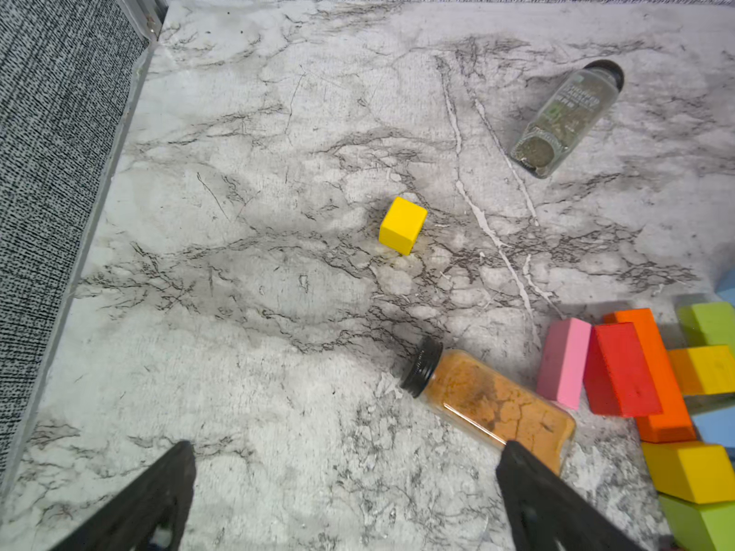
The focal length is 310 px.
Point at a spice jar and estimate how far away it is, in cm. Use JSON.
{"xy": [470, 395], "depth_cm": 20.0}
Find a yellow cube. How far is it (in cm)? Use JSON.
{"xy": [406, 216], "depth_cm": 25.1}
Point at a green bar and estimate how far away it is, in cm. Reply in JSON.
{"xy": [706, 320], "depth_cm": 23.2}
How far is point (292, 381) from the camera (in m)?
0.244
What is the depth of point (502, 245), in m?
0.271
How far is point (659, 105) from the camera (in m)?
0.309
